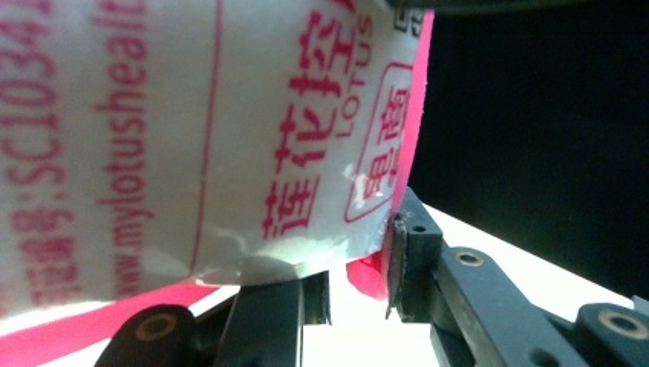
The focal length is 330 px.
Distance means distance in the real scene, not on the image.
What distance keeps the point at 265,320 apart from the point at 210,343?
0.63 inches

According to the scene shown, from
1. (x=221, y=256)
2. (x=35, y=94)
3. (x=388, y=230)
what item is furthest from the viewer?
(x=388, y=230)

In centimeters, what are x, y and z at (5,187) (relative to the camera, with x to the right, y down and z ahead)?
(-3.7, 0.0, 3.9)

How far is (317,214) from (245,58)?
3.1 centimetres

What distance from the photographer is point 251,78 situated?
0.147 ft

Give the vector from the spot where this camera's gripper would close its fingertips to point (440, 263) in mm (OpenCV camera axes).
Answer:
(16, 10, -40)

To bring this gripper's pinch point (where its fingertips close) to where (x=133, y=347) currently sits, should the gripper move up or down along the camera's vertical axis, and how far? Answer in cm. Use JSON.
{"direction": "down", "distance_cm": 1.9}

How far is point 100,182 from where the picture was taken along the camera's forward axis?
0.141 feet

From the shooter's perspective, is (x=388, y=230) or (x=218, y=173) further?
(x=388, y=230)

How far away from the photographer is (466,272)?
67 mm

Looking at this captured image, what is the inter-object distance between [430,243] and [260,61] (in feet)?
0.18

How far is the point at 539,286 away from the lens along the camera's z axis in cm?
25.3

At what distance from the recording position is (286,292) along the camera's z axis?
6.4cm

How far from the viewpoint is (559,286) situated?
25.5cm

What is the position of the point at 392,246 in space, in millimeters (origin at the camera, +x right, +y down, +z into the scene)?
(16, 15, 79)

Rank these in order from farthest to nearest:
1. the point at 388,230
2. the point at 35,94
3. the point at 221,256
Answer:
the point at 388,230 → the point at 221,256 → the point at 35,94

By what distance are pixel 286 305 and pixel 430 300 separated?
0.04 m

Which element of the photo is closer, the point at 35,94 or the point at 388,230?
the point at 35,94

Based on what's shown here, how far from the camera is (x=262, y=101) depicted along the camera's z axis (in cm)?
4.7

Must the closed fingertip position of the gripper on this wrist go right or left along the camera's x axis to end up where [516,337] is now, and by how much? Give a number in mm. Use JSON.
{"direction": "right", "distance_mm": 20}

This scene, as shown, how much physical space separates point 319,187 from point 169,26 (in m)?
0.03

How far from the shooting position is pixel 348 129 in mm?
57

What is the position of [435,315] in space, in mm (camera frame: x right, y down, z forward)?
(26, 30, 76)

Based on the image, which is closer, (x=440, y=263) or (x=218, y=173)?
(x=218, y=173)

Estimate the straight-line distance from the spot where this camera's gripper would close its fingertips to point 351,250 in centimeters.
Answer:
4.0

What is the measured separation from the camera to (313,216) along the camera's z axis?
0.206 feet

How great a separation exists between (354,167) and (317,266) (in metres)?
0.02
